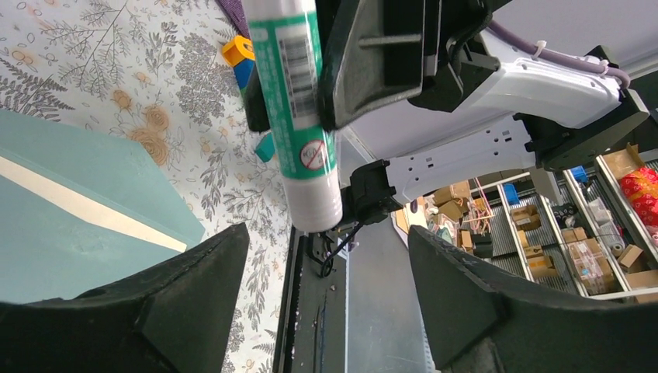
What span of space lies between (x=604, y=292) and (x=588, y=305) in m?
4.077

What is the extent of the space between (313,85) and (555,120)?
369mm

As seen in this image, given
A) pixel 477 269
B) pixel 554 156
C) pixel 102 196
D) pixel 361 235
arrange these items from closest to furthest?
pixel 477 269, pixel 102 196, pixel 554 156, pixel 361 235

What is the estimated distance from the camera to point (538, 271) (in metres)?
3.571

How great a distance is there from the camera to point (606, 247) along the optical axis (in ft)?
10.573

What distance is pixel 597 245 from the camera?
327.9 centimetres

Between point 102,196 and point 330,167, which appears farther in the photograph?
point 102,196

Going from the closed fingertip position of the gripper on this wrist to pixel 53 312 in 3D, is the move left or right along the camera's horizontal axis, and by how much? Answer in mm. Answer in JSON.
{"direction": "left", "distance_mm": 36}

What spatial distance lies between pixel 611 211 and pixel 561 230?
48.6cm

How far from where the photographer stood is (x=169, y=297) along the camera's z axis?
78 mm

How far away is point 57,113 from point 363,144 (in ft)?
2.264

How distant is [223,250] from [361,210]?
42.6cm

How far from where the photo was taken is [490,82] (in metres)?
0.287

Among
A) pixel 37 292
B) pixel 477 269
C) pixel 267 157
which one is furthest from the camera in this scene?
pixel 267 157

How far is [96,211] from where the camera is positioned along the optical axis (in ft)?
0.959

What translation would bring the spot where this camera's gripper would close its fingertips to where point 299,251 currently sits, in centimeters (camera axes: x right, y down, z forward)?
(-4.6, 7.6, 36.6)

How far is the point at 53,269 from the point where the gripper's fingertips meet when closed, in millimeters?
239

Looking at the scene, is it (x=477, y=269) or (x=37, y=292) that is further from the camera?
(x=37, y=292)

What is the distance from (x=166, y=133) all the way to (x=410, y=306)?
0.660 meters

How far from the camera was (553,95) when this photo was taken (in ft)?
1.066

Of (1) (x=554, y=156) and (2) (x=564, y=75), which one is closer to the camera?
(2) (x=564, y=75)

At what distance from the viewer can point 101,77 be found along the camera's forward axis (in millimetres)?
339

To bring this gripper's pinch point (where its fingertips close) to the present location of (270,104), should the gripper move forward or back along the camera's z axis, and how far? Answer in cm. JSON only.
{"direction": "back", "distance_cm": 5.0}

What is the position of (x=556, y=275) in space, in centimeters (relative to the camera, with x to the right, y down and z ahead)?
(237.8, 89.6, 347.3)

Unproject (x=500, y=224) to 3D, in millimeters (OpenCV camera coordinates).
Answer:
(2035, 408, 3985)

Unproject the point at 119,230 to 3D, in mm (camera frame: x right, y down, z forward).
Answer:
(-193, 37, 303)

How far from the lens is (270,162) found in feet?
1.742
